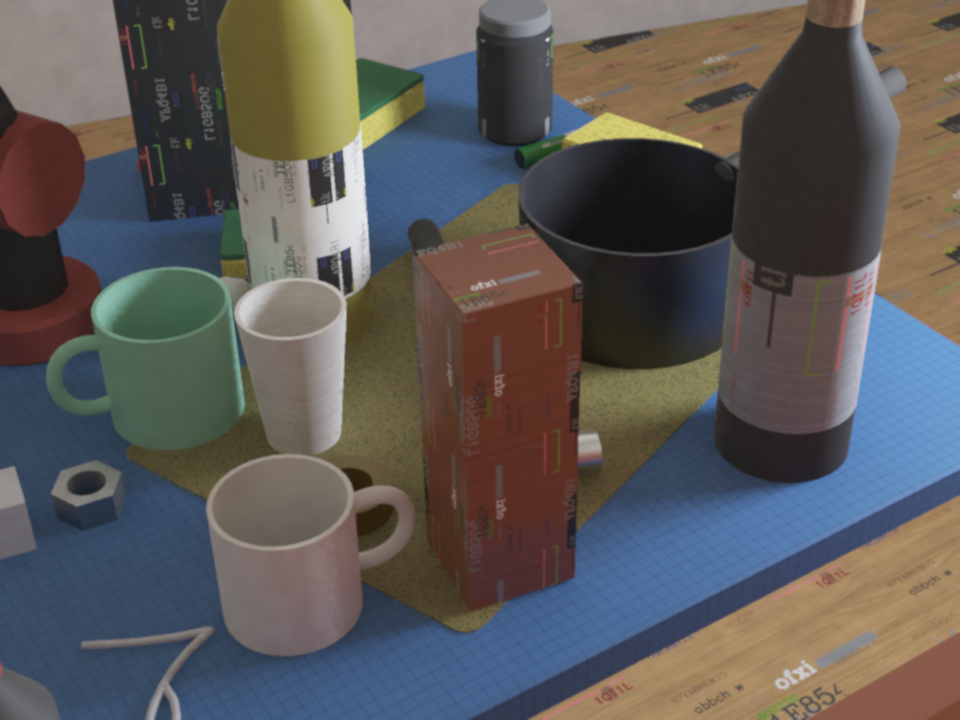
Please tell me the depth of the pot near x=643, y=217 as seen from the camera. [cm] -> Around 118 cm
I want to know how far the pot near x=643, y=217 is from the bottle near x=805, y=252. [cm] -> Around 32 cm
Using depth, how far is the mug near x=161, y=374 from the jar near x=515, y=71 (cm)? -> Around 48 cm
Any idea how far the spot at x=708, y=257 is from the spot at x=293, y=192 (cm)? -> Around 28 cm
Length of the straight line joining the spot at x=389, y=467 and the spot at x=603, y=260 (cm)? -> Around 20 cm
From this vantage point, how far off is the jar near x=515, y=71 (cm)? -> Around 129 cm
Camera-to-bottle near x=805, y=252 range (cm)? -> Around 86 cm
